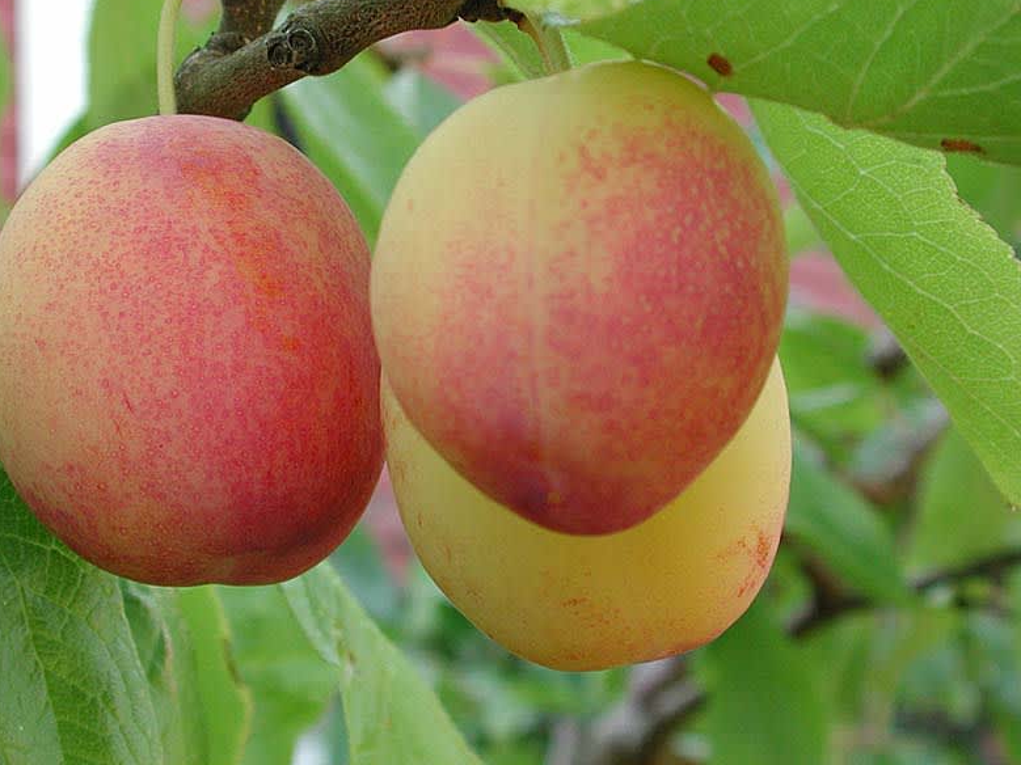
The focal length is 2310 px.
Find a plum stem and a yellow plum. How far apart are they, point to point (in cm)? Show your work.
Plum stem: pixel (171, 16), depth ≈ 27.6 cm
Yellow plum: pixel (581, 290), depth ≈ 20.9 cm
Difference across the image ≈ 5.4 cm
Depth difference = 27.6 - 20.9 = 6.7 cm
Distance = sqrt(difference across the image^2 + depth difference^2) = sqrt(5.4^2 + 6.7^2) = 8.6 cm
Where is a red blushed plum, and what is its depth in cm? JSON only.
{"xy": [182, 354], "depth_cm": 23.3}
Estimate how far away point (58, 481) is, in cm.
23.9
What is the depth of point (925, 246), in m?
0.24
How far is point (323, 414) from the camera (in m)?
0.24
